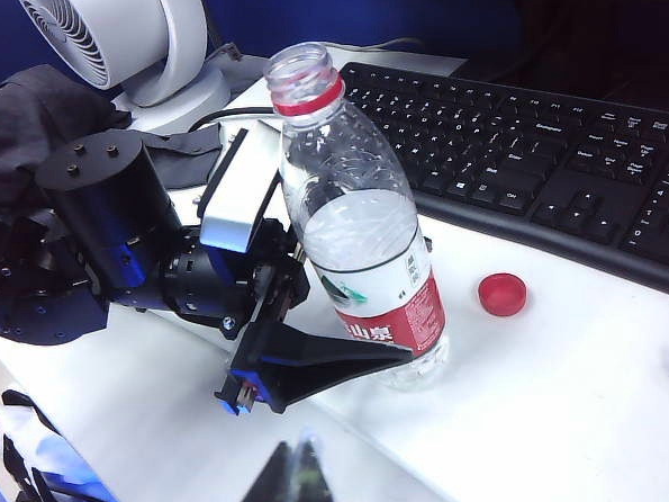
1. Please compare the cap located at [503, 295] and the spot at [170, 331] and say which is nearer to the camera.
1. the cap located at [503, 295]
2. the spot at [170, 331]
1. the cap located at [503, 295]
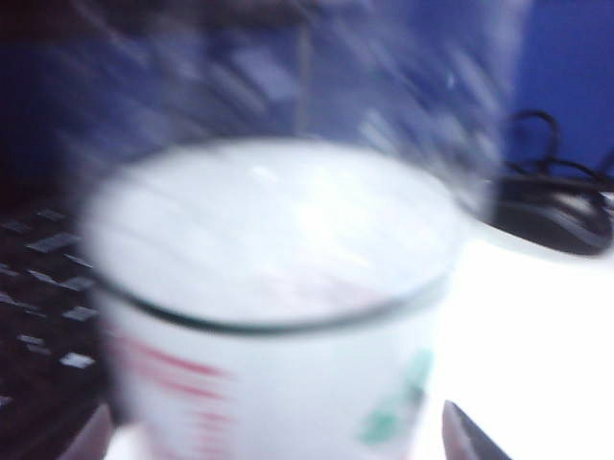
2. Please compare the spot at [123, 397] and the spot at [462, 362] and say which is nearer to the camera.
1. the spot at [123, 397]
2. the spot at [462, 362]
1. the spot at [123, 397]
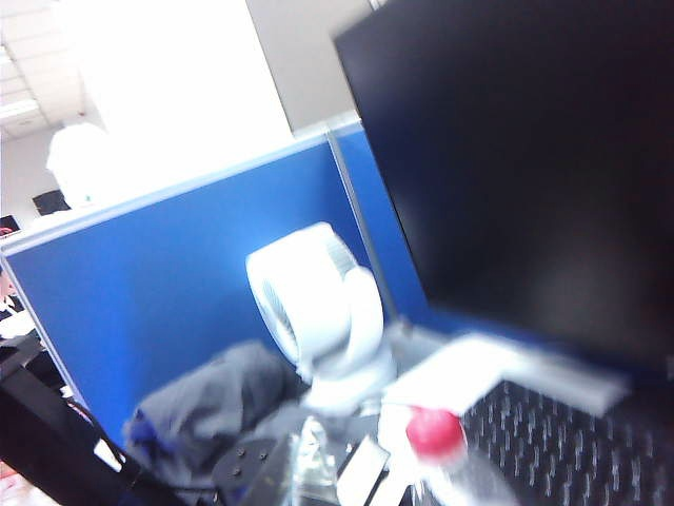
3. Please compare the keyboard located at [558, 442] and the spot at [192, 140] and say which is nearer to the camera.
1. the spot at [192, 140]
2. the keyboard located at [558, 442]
2. the keyboard located at [558, 442]
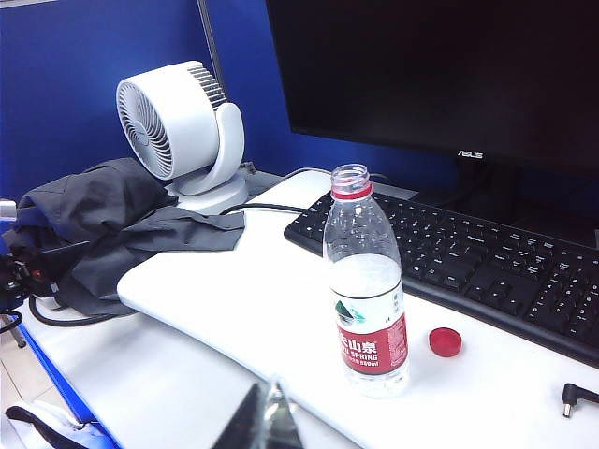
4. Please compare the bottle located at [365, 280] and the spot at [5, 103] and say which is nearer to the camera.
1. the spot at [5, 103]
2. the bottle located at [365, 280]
2. the bottle located at [365, 280]
